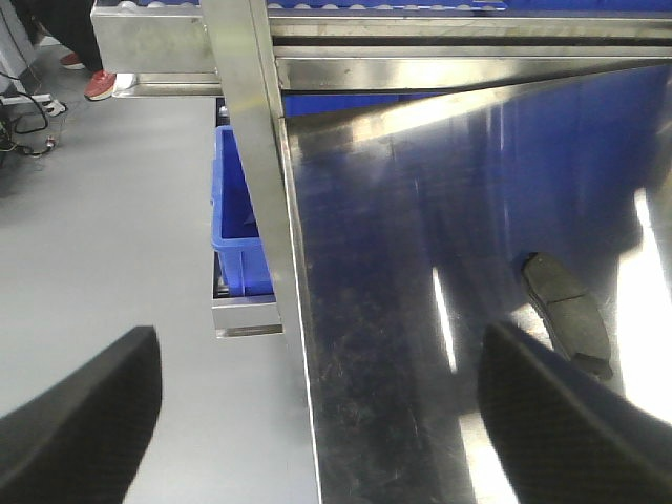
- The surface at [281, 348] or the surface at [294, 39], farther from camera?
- The surface at [281, 348].
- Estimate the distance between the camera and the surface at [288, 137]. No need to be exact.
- 594 mm.
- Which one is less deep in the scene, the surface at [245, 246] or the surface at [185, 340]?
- The surface at [245, 246].
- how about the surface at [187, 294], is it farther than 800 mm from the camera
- Yes.
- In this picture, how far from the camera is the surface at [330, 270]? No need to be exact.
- 441 mm.
